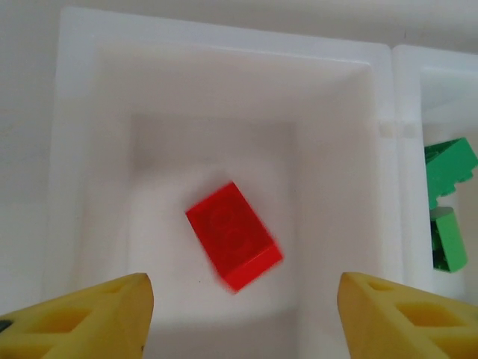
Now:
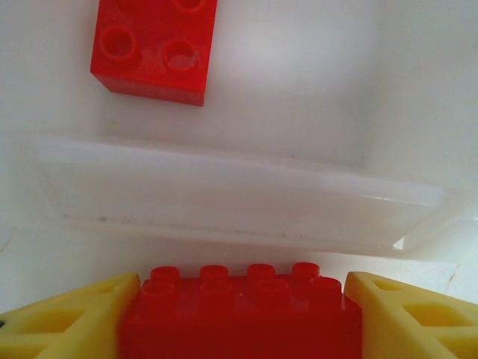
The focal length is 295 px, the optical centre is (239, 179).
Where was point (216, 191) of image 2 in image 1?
out of view
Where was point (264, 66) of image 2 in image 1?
[225, 308]
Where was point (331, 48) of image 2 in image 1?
[268, 285]
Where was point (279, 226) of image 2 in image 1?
out of view
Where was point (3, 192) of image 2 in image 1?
out of view
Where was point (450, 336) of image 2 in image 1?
on the gripper
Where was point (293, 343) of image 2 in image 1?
out of view
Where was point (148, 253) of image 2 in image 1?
out of view
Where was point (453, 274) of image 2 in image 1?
out of view
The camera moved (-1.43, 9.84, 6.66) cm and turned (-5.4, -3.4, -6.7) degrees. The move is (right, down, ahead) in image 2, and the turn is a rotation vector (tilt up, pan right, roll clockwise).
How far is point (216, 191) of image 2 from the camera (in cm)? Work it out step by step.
In image 1: out of view, so can't triangulate
Depth ≈ 10.5 cm
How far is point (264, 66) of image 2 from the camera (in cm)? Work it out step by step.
In image 1: (225, 308)
Lens distortion: small
Corrected for the turn = (225, 308) rotated by (5.4, 3.4, 6.7) degrees = (230, 275)
Parallax in y = 275 - 66 = 209 px
Pixels from centre = 275 - 179 = 96 px
Depth = (focal length * move down - pixels from centre * move ahead) / parallax = (295 * 9.84 - 96 * 6.66) / 209 = (2902.8 - 639.36) / 209 = 2263.44 / 209 = 10.8 cm
